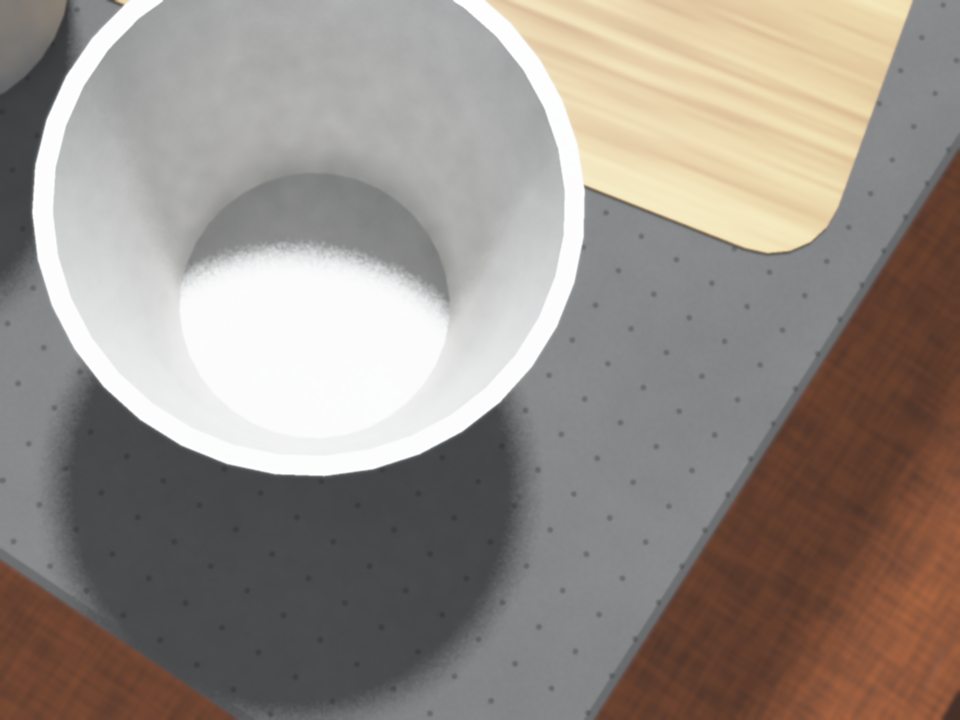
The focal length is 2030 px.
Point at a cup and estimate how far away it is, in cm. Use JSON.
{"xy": [308, 222], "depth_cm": 42.2}
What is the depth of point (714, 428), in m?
0.426
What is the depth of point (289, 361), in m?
0.417
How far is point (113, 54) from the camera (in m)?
0.329
